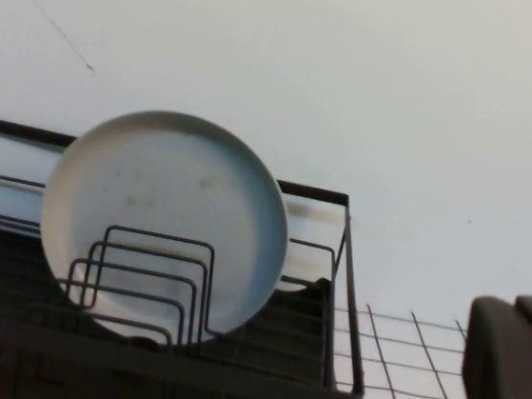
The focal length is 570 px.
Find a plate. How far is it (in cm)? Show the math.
Position in the image: (167, 174)
Edge pixels: (44, 203), (285, 250)
Size in pixels = sqrt((285 - 44)^2 + (250 - 203)^2) = 246 px
True size ≈ 19.0 cm
Distance from the camera = focal length * true size / size in pixels = 570 * 19.0 / 246 = 44.0 cm
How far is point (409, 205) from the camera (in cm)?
54.8
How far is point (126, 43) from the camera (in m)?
0.531
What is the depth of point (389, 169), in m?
0.542
